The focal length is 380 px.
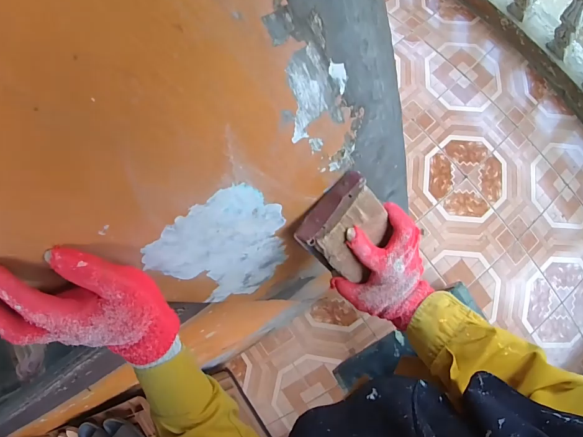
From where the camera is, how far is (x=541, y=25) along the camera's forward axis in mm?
1147

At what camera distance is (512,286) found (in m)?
1.173

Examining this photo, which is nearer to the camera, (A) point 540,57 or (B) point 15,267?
(B) point 15,267

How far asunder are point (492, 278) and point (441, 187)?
37.7 cm

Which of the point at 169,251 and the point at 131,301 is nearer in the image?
the point at 131,301

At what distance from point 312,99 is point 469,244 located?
1.173 meters

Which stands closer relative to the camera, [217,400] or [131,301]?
[131,301]

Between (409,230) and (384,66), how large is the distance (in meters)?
0.206

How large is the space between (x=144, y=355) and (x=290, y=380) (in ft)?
3.779

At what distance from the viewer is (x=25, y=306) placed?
0.184 meters

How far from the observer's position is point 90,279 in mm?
216

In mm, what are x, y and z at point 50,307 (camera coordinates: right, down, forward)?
(-145, 59, 197)

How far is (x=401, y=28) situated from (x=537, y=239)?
1.019m

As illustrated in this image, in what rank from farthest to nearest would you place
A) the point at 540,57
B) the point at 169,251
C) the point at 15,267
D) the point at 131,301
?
the point at 540,57 → the point at 169,251 → the point at 131,301 → the point at 15,267

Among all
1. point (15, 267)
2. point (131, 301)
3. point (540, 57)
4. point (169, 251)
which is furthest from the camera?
point (540, 57)

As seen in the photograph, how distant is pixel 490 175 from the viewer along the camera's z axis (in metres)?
1.257

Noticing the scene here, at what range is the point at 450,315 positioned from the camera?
0.419 metres

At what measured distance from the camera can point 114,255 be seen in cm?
25.8

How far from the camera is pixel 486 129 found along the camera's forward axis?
4.235 ft

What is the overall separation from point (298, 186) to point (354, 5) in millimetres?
191

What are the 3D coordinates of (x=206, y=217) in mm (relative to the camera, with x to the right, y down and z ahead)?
(-68, 0, 301)

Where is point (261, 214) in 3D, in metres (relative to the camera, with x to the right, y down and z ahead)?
(-0.028, -0.003, 0.364)

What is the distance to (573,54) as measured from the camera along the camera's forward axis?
1.083 meters
